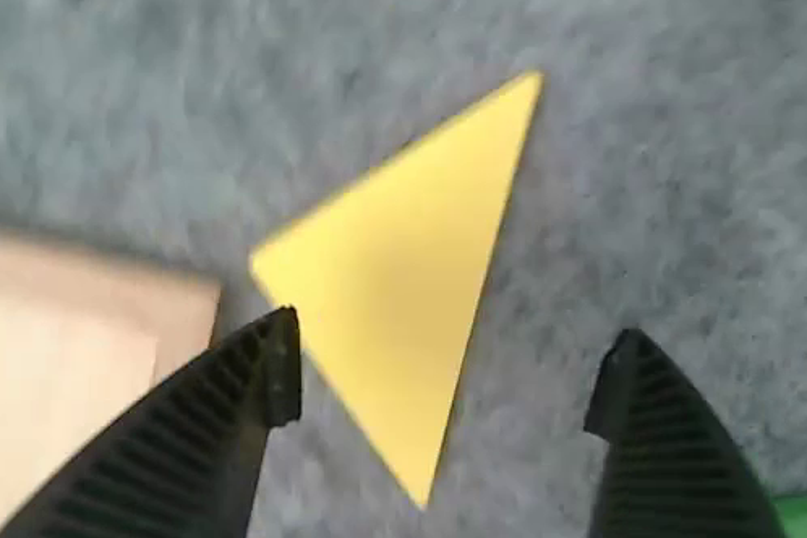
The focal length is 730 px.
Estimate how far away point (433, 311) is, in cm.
16.0
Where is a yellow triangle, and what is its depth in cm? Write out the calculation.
Location: (381, 268)
Endpoints: (277, 235), (480, 290)
Size in pixels = sqrt((480 - 277)^2 + (290 - 235)^2) = 210 px
Real size ≈ 4.6 cm
Distance from the camera = focal length * real size / size in pixels = 730 * 4.6 / 210 = 16.0 cm
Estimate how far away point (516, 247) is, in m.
0.162
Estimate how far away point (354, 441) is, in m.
0.169
